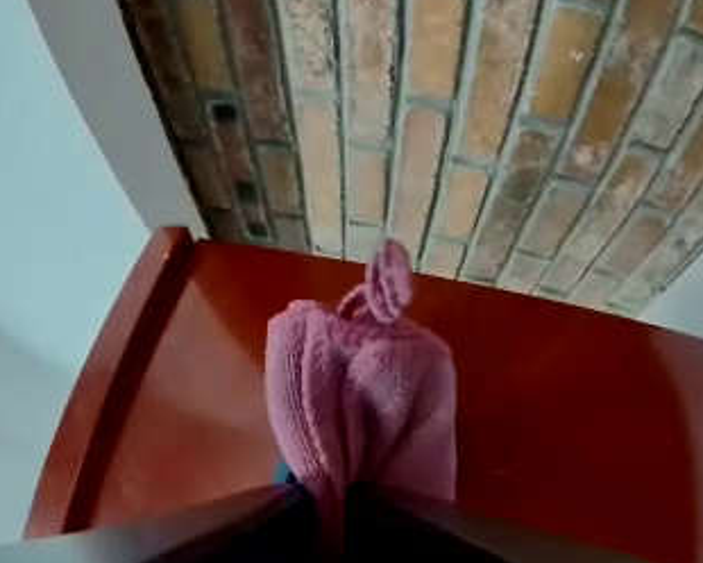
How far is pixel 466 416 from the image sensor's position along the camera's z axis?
0.437 feet

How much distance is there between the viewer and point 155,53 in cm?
32.3

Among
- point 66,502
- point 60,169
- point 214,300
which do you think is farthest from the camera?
point 60,169

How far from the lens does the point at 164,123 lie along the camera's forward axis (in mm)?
399

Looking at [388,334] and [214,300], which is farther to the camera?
[214,300]

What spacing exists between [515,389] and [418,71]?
0.299 m

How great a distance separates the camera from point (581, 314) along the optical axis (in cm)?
16.4

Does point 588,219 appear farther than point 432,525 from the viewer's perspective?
Yes

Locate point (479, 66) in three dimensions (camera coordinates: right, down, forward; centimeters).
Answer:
(11.9, -20.0, 28.8)

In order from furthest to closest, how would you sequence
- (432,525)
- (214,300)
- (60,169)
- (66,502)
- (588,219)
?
(588,219) → (60,169) → (214,300) → (66,502) → (432,525)

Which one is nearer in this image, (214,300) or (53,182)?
(214,300)

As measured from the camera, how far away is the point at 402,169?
39.7 cm

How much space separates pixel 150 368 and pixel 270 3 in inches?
13.11

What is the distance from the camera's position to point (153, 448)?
0.126 metres

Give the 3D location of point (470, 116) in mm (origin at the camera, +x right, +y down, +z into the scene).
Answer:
(121, -167, 328)

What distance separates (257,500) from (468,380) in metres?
0.100

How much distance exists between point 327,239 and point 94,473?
441 mm

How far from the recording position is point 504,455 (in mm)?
123

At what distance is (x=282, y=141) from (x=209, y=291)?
285 mm

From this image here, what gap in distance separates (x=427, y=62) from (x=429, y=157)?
0.346ft

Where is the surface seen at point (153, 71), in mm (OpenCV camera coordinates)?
(-229, -255, 342)

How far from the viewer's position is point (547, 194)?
369 millimetres

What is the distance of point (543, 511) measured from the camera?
0.355 feet
